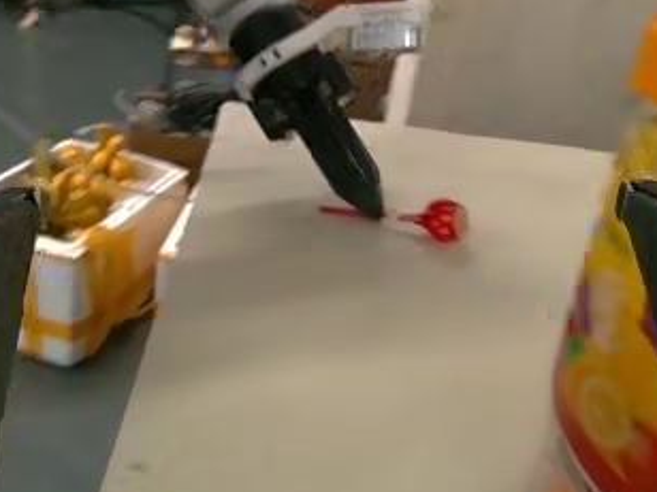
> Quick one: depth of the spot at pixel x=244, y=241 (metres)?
0.476 m.
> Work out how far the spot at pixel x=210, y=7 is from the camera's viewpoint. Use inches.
18.7 in.
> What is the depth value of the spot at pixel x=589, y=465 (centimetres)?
23.7 cm.
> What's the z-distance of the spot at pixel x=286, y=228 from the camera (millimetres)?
493 mm.
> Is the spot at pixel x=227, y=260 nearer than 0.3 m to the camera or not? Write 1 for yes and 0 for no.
0
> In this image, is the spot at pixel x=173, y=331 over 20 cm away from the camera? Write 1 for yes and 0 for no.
1
